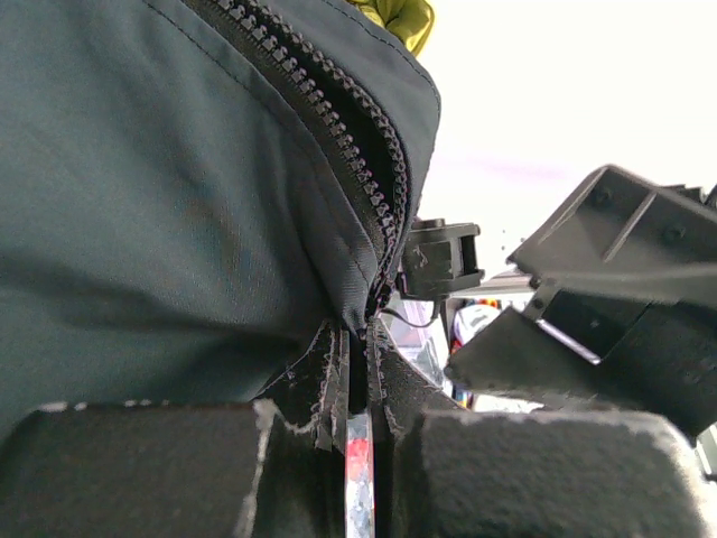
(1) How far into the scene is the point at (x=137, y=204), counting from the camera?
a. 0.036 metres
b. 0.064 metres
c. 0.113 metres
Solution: c
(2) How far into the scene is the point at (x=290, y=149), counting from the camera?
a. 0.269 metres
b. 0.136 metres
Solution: b
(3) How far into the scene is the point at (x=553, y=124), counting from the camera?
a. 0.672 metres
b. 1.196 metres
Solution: a
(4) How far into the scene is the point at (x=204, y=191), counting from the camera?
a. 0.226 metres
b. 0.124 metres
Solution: b
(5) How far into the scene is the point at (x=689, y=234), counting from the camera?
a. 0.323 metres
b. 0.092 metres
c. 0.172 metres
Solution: c
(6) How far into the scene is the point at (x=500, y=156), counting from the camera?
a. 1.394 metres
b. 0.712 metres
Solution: b
